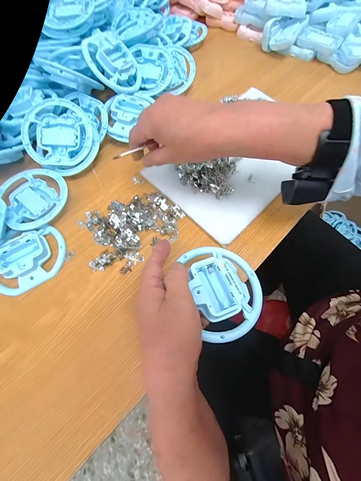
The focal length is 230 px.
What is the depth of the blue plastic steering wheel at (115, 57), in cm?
39.3
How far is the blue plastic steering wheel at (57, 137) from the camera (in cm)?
35.8
